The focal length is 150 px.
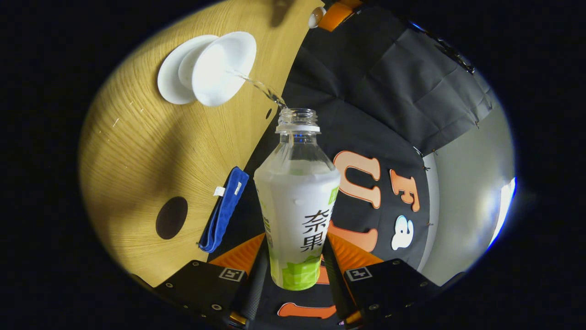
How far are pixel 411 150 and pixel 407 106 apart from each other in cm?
44.0

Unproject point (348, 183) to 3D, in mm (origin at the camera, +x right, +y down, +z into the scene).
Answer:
(245, 76, 632)

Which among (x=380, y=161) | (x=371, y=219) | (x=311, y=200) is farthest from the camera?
(x=380, y=161)

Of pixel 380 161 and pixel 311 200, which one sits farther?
pixel 380 161

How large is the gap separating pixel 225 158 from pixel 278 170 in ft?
0.999

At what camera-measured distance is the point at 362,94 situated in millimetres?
714

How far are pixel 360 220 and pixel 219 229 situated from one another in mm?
555

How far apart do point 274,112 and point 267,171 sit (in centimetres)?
65.3

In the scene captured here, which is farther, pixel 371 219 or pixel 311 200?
pixel 371 219

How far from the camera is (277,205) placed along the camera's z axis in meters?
0.080

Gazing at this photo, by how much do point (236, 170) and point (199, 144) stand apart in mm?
247

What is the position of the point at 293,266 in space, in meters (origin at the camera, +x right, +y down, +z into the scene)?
(0.000, 0.092, 0.097)

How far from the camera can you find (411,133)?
0.852 metres

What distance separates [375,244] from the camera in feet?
1.736

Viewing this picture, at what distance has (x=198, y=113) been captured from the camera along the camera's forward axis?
155 mm

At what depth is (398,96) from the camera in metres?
0.649

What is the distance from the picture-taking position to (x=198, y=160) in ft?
0.688

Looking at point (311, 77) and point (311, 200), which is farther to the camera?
point (311, 77)

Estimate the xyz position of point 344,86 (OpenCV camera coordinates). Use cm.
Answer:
(29.5, -54.5, 70.1)

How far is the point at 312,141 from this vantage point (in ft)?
0.304

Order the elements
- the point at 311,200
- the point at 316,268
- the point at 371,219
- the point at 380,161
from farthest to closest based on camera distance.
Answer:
the point at 380,161, the point at 371,219, the point at 316,268, the point at 311,200

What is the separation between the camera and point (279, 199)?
7.8 centimetres

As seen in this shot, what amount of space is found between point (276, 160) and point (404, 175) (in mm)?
1018
